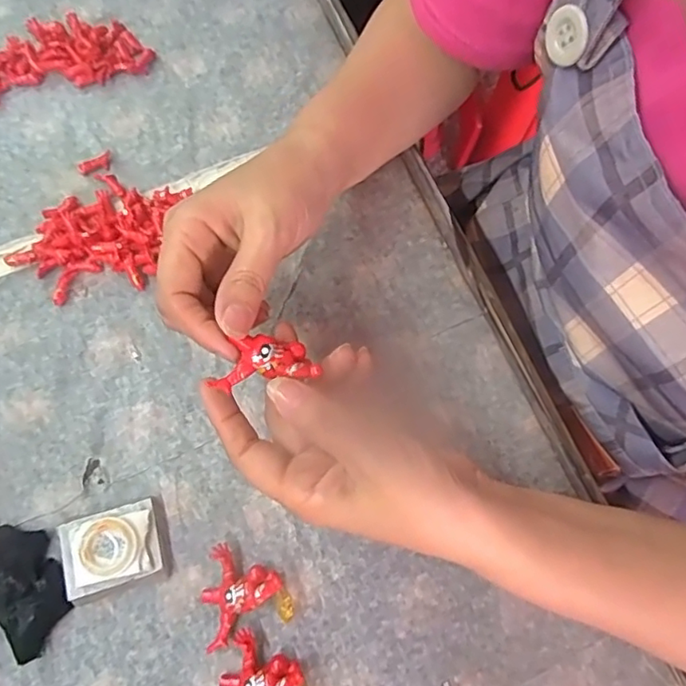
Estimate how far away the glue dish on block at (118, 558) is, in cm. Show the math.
Edges: (62, 567), (161, 538)
True size ≈ 5.4 cm
Size in the image = √((161 - 62)² + (567 - 538)²) = 103 px
Focal length ≈ 580 px
Depth = focal length · true size / size in the image = 580 · 5.4 / 103 = 30.4 cm
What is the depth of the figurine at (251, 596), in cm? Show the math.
Edges: (224, 542), (224, 647)
True size ≈ 5.5 cm
Size in the image = 647 - 542 = 105 px
Depth = focal length · true size / size in the image = 580 · 5.5 / 105 = 30.4 cm
